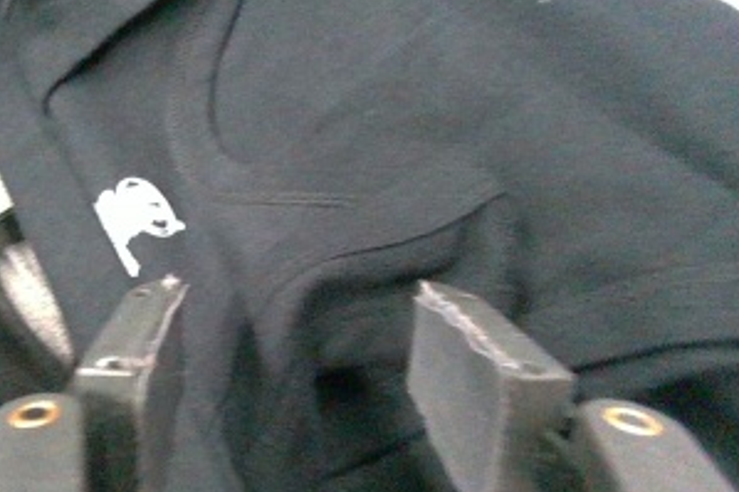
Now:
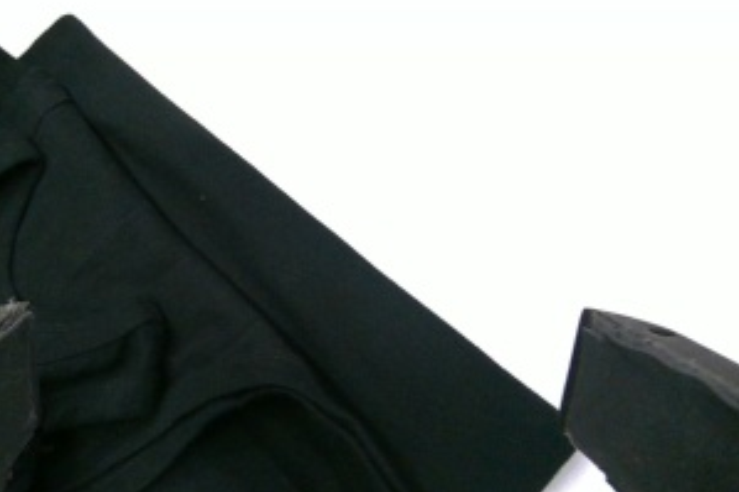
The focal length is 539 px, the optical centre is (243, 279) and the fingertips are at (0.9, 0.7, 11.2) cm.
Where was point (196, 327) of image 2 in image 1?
[578, 212]
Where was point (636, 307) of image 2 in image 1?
out of view
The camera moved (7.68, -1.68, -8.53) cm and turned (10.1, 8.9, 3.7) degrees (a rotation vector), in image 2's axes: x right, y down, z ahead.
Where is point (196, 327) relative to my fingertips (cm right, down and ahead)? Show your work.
Match in image 1: (578, 212)
Lens distortion: small
Corrected for the turn = (578, 212) rotated by (-10.1, -8.9, -3.7) degrees = (467, 292)
Disparity in x = 467 - 196 = 271 px
Pixels from centre = 467 - 243 = 224 px
Depth = (focal length * move right - pixels from centre * move ahead) / disparity = (539 * 7.68 - 224 * (-8.53)) / 271 = (4139.52 - (-1910.72)) / 271 = 6050.24 / 271 = 22.3 cm
Right of the camera = (x - centre x) * depth / focal length = (196 - 243) * 22.3 / 539 = -1.9 cm
Down from the camera = (y - centre y) * depth / focal length = (327 - 279) * 22.3 / 539 = 2.0 cm
Offset = (right, down, depth) - fingertips = (-1.9, 2.0, 22.3) - (0.9, 0.7, 11.2) = (-2.8, 1.3, 11.1) cm
Is that point where the fingertips would close? no
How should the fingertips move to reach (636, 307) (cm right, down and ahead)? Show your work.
Match in image 1: out of view, so can't triangulate
Depth: about 20.5 cm
Right of the camera: about 15.1 cm
Down from the camera: about 1.1 cm
Offset = (right, down, depth) - fingertips = (15.1, 1.1, 20.5) - (0.9, 0.7, 11.2) = (14.2, 0.4, 9.3) cm
Is that point where the fingertips would close? no
